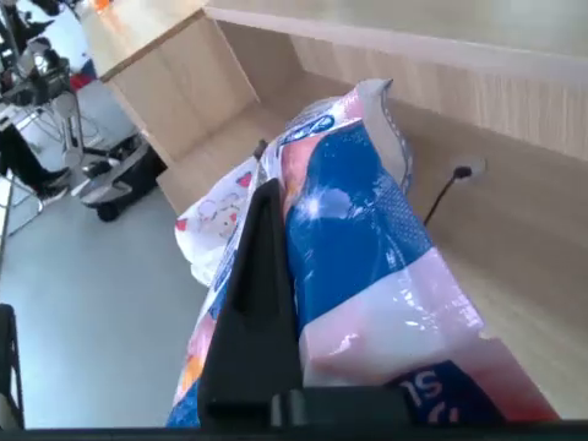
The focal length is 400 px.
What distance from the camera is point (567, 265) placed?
1.477ft

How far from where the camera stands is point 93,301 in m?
1.89

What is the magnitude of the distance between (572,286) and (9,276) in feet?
9.37

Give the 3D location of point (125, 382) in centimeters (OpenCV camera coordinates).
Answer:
(-66.1, 63.7, 150.0)

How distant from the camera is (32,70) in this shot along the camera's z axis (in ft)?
6.42

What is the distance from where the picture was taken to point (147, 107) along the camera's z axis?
90.0 centimetres

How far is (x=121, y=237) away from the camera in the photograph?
2219mm

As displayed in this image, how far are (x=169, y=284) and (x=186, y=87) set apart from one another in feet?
3.68

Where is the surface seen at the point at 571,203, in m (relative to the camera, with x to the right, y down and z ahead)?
(0.324, -0.020, 0.497)

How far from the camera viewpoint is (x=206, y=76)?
0.92 meters

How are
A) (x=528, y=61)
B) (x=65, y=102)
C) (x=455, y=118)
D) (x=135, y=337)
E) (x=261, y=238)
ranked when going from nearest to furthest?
(x=261, y=238)
(x=528, y=61)
(x=455, y=118)
(x=135, y=337)
(x=65, y=102)

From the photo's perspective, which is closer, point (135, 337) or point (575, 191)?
point (575, 191)

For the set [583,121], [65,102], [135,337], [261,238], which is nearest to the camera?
[261,238]

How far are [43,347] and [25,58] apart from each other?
4.825ft

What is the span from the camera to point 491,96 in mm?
573

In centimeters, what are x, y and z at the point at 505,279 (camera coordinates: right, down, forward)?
(23.2, 6.6, 46.4)

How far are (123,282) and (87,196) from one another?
59.1 cm

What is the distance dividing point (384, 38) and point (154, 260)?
179.5 centimetres

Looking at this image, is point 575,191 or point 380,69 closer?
point 575,191

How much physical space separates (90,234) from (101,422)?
1295 millimetres

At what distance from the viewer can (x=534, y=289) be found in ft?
1.46

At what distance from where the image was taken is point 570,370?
0.38 meters

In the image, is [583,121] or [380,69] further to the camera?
[380,69]
